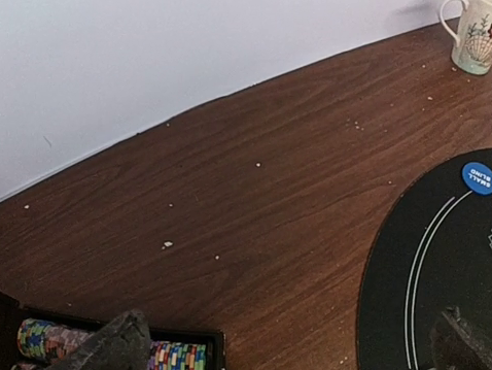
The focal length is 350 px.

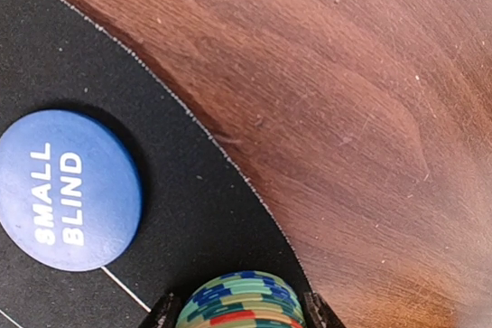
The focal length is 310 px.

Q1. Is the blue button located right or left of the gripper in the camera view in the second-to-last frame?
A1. Right

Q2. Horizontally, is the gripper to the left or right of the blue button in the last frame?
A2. Right

